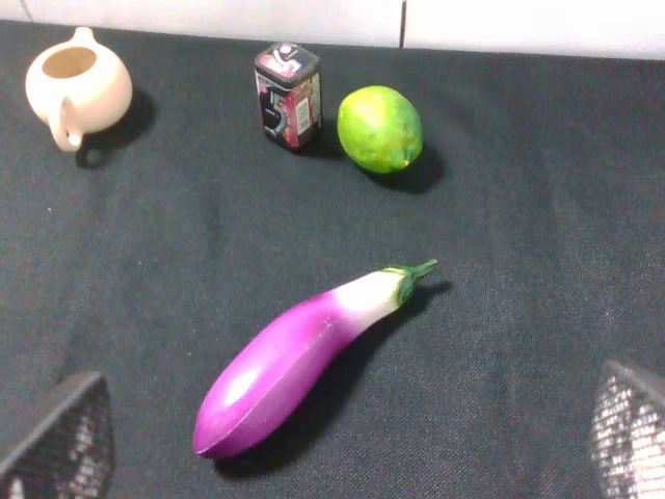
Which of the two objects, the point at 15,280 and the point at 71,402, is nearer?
the point at 71,402

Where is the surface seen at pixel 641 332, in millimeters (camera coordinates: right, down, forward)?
(215, 58, 448)

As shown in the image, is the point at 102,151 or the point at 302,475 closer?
the point at 302,475

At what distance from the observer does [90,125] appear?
557 mm

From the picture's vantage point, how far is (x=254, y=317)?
456mm

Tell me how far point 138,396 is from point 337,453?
0.447 feet

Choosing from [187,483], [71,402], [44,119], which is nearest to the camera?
[71,402]

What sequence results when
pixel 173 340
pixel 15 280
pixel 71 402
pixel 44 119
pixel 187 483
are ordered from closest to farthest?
pixel 71 402 → pixel 187 483 → pixel 173 340 → pixel 15 280 → pixel 44 119

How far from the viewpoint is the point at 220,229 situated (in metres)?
0.506

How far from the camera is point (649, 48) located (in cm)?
64.2

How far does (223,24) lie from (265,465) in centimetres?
47.8

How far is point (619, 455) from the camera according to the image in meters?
0.104

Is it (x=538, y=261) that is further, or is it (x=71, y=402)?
(x=538, y=261)

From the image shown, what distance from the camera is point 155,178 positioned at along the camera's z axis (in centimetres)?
54.1

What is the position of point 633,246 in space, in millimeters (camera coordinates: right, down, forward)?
(230, -2, 493)

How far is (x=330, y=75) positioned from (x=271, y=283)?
250mm

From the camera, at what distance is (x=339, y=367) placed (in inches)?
16.99

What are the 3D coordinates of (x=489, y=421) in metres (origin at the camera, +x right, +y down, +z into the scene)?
(0.100, 0.110, 0.408)

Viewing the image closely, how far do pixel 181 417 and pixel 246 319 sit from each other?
0.081m

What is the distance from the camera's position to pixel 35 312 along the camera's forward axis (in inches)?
18.12

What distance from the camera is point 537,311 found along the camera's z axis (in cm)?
45.8

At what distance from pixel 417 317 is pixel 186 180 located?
23.0cm

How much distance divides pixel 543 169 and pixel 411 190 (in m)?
0.116
